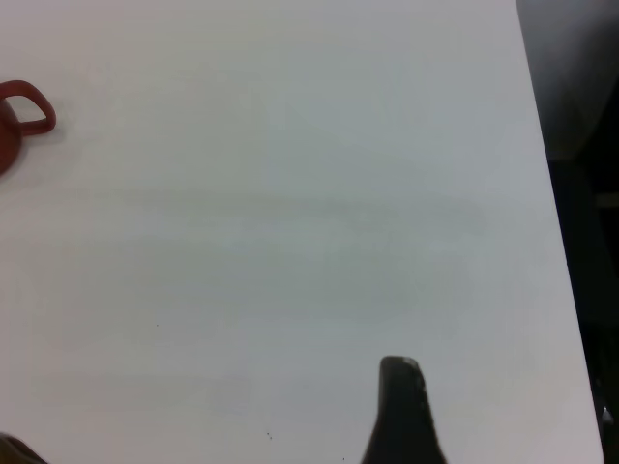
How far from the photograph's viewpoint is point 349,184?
54.8 cm

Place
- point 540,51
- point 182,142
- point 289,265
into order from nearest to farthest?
point 289,265
point 182,142
point 540,51

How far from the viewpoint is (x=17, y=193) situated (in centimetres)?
54.0

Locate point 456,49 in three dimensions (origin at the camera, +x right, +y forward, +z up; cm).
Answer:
(16.1, 62.9, 19.9)

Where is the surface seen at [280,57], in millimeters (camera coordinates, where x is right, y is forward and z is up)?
(-24, 622, 190)

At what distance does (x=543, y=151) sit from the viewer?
0.568m

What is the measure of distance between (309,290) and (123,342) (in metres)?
0.156

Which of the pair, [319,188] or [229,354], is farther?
[319,188]

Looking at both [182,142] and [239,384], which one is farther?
[182,142]

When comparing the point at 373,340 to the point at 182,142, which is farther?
the point at 182,142

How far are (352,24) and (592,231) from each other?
1.359 feet

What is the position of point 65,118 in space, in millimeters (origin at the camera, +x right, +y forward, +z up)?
(-234, 581, 116)

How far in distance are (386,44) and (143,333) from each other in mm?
389

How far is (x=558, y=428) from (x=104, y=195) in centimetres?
42.5

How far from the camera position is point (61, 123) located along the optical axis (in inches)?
22.75

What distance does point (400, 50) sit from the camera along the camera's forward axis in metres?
0.628

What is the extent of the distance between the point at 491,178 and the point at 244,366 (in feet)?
0.939

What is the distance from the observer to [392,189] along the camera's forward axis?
54.6 cm

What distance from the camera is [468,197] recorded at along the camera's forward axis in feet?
1.779

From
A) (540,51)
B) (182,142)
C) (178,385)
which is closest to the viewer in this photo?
(178,385)

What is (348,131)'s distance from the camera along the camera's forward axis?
0.577 metres

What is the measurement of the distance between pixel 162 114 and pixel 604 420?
0.580 meters

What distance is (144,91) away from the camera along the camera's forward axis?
0.598 m
